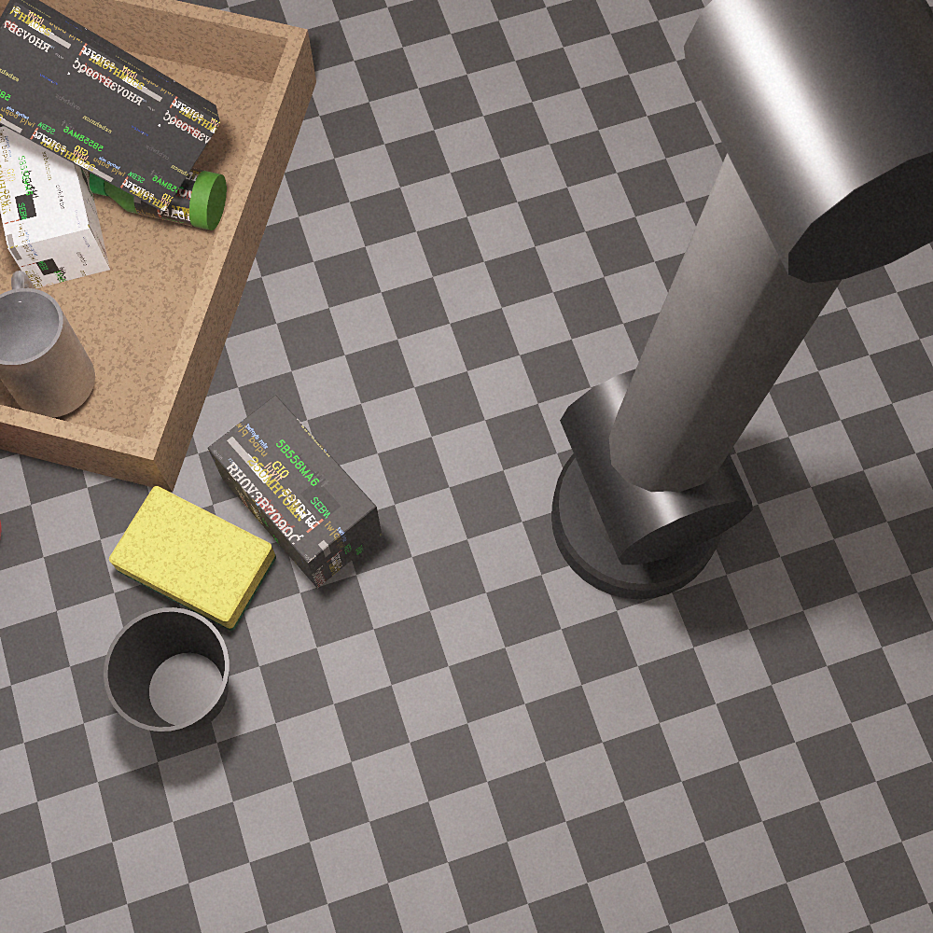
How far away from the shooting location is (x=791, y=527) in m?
1.116

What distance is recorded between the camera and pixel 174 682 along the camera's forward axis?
107.0 cm

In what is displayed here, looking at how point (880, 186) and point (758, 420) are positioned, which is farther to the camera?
point (758, 420)

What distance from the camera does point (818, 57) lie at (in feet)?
1.857

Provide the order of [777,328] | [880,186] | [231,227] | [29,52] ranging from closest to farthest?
[880,186] → [777,328] → [29,52] → [231,227]

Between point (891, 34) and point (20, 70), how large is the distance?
70.8 centimetres

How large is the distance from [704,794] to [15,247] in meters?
0.683

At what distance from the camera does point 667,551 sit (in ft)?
3.322

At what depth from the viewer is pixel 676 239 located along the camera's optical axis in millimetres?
1204

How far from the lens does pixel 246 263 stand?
46.35 inches

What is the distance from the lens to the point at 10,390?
3.607ft

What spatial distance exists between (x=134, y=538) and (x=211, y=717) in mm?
152

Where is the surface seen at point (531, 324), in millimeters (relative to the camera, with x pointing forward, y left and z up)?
(1177, -54, 119)

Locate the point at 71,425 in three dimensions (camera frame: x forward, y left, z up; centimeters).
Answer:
(106.5, 29.9, 3.1)

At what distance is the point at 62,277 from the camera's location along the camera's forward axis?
1.179m

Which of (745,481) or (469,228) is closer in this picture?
(745,481)

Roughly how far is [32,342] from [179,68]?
29.8 cm
